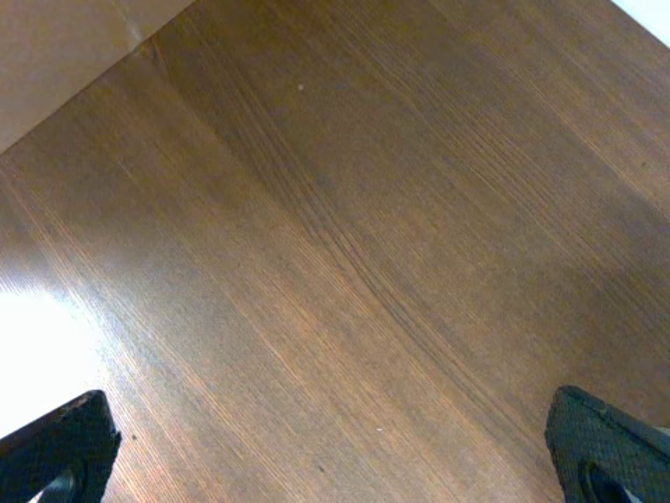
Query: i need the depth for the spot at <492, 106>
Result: The spot at <492, 106> sits about 48.0 centimeters away.
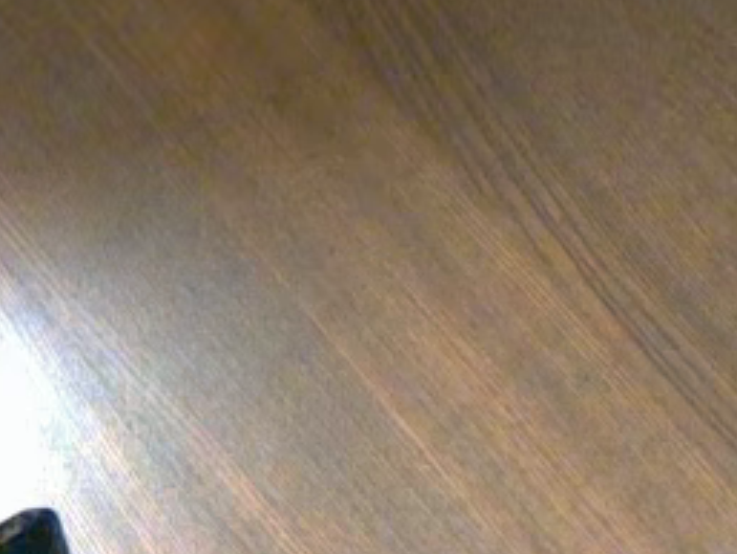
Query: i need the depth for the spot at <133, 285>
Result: The spot at <133, 285> sits about 48.8 centimeters away.
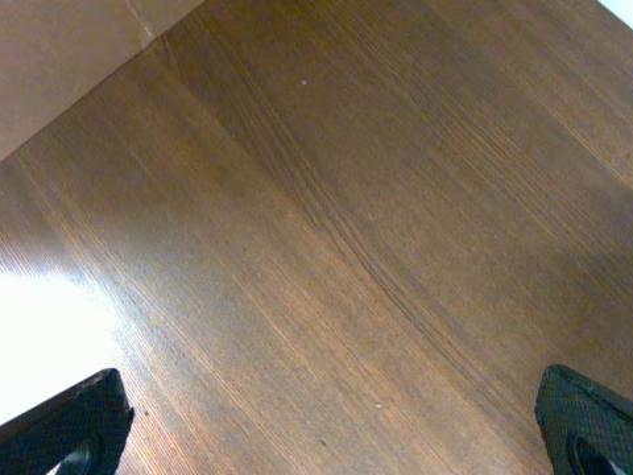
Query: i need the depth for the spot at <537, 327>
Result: The spot at <537, 327> sits about 41.9 centimeters away.
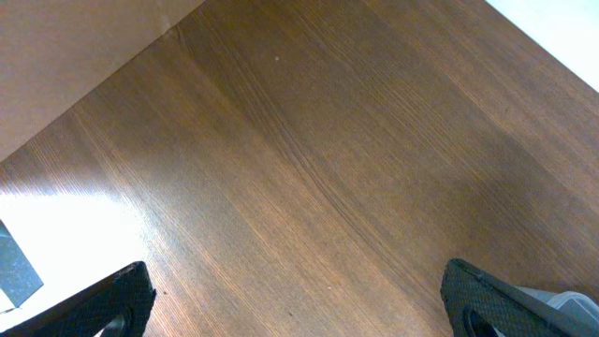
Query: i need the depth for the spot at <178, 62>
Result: The spot at <178, 62> sits about 50.0 centimeters away.
